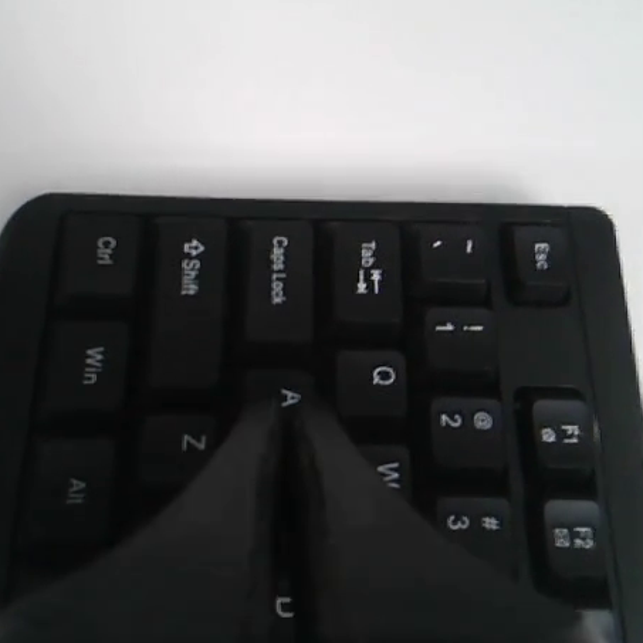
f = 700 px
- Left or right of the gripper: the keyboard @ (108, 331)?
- left
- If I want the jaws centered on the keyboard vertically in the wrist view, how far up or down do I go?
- 1.5 cm up relative to the gripper axis.
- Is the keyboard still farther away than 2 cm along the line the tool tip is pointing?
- yes
